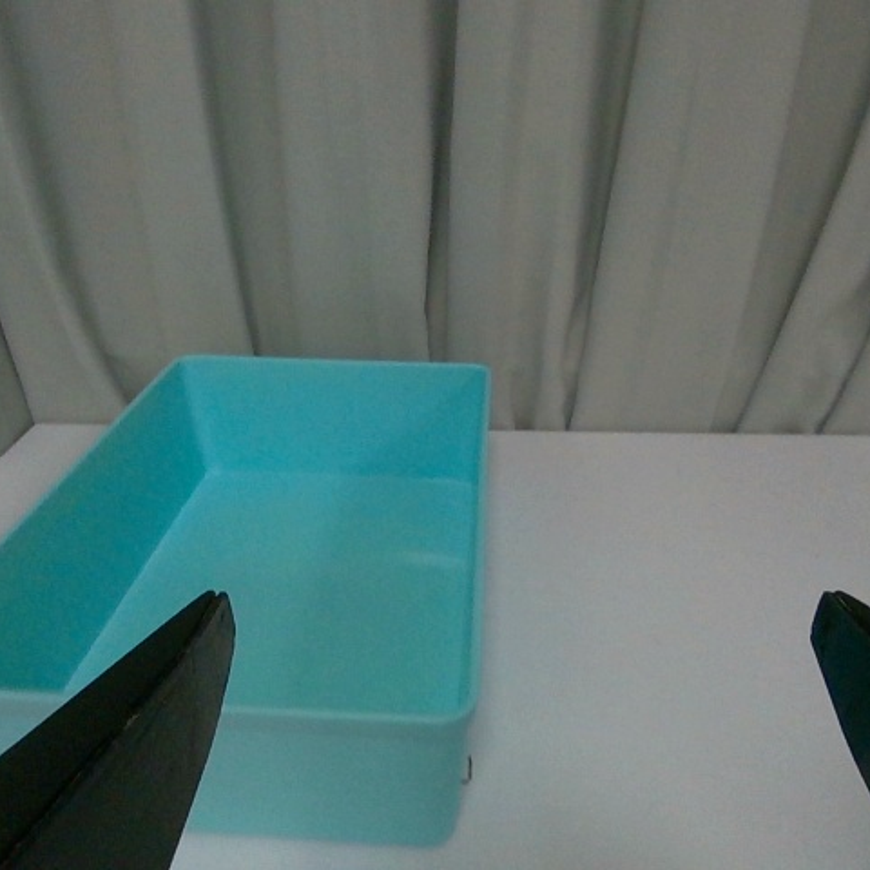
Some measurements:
Operator: What's the distance between the gripper's fingertips and the turquoise bin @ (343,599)? Roughly is fine.
Robot: Distance is 15 in.
